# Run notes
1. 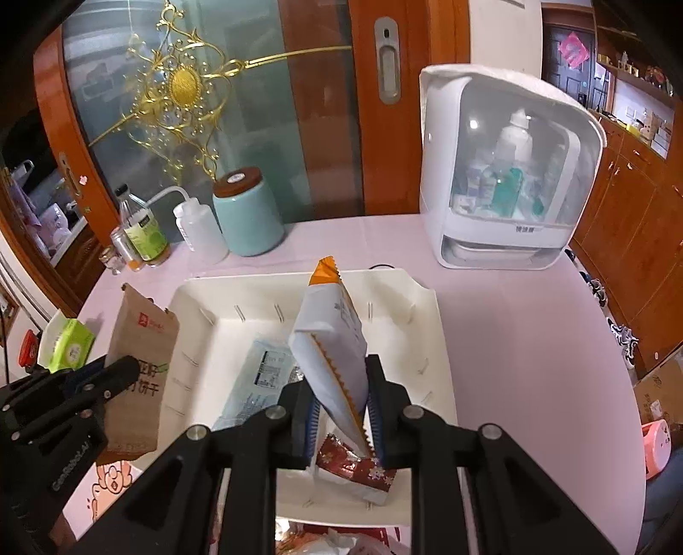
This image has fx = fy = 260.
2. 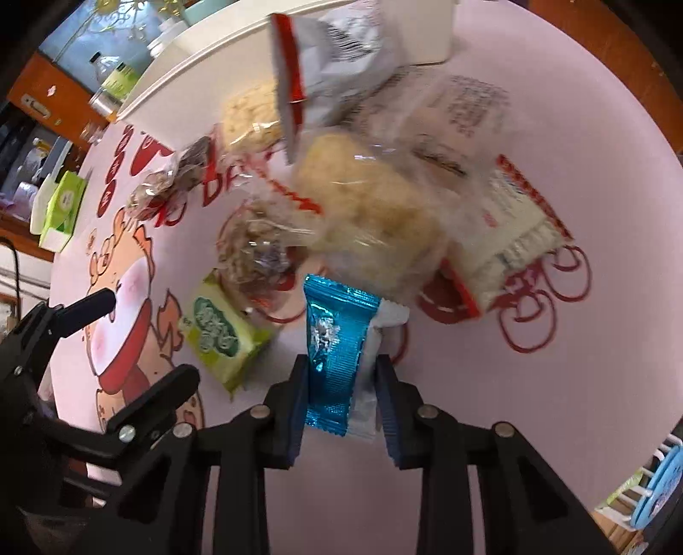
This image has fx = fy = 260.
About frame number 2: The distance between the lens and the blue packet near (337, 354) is 0.10 m.
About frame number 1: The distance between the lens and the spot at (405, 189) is 0.47 m.
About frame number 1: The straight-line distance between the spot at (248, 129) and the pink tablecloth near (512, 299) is 0.53 m.
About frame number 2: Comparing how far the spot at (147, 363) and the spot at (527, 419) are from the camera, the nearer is the spot at (527, 419).
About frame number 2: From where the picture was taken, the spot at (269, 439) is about 0.06 m away.
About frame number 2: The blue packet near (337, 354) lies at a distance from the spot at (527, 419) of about 0.12 m.
